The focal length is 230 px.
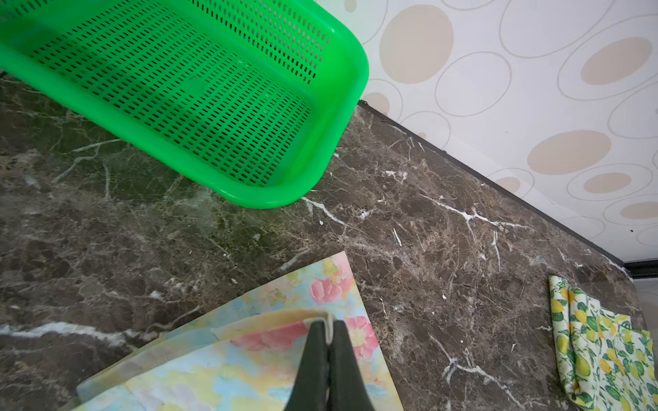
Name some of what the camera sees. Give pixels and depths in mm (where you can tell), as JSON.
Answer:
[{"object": "white lemon-print skirt", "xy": [601, 352]}, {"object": "green perforated basket", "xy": [355, 71], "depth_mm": 286}]

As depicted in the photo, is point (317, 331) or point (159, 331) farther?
point (159, 331)

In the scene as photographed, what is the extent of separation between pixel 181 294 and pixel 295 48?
0.32 m

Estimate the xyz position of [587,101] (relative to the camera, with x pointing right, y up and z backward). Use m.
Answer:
(0.388, 0.144, -0.341)

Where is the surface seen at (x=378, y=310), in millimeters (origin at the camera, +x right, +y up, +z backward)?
(66, -124, -292)

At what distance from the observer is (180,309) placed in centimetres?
22.2

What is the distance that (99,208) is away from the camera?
0.741 feet

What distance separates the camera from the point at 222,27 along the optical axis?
0.33 m

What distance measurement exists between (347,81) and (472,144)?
0.30 metres

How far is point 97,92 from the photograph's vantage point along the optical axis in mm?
254

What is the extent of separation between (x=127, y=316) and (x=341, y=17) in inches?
17.00

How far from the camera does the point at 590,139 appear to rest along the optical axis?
0.38 m

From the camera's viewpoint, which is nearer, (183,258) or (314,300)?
(183,258)

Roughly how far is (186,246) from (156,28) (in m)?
0.28

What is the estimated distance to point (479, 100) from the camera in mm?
385

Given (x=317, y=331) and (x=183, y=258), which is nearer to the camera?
(x=317, y=331)

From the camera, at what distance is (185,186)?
26.0 cm

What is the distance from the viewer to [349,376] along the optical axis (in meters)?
0.07
